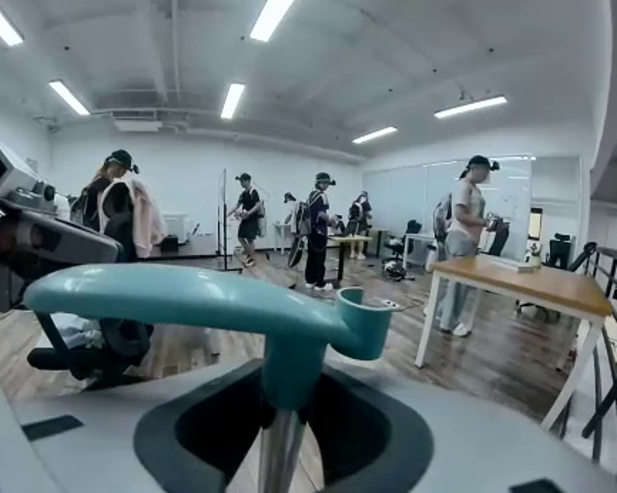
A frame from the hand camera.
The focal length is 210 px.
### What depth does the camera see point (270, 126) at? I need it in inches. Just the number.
179.9

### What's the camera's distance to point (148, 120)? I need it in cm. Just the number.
320.0

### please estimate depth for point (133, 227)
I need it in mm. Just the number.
736

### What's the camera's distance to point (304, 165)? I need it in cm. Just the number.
546.1

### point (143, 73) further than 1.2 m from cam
Yep.

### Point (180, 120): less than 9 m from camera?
Yep.

